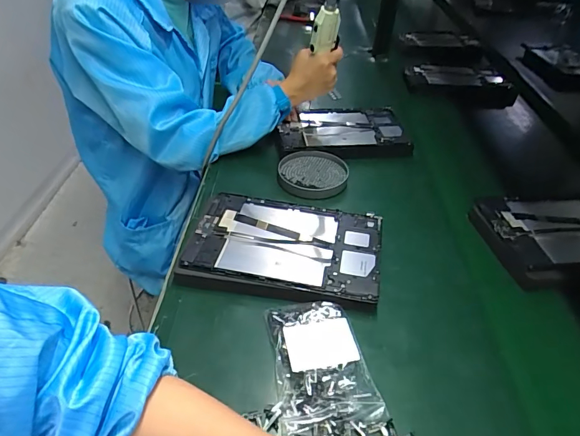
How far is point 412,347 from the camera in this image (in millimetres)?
451

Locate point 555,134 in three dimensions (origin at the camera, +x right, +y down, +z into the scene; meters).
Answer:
(0.815, -0.256, 1.249)

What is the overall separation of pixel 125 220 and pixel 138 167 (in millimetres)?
119

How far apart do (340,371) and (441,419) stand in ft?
0.35

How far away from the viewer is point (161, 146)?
67.2cm

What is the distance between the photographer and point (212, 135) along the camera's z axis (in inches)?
27.23

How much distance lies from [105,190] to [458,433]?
29.58 inches

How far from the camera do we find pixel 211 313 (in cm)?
47.8

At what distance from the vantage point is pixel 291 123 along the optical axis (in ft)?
2.54

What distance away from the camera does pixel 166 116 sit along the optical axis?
2.136 feet

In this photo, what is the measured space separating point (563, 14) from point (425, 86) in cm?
98.6

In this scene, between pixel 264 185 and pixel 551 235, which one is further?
pixel 264 185

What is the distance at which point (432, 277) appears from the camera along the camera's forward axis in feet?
1.75

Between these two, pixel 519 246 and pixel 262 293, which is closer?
pixel 262 293

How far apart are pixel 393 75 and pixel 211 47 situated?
550mm

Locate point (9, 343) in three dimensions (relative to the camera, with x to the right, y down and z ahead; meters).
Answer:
(-0.165, 0.074, 0.240)

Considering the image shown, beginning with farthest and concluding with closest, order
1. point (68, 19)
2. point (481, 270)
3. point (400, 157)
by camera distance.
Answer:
point (400, 157)
point (68, 19)
point (481, 270)

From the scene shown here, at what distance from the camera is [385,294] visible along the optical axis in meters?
0.50

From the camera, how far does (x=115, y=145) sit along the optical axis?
79.0cm

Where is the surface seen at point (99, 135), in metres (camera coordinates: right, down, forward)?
(-0.356, -0.154, 0.759)

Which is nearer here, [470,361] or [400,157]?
[470,361]

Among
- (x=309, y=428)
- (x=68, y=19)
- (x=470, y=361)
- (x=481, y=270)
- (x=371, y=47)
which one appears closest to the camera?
(x=309, y=428)

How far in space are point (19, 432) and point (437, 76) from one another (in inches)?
43.31
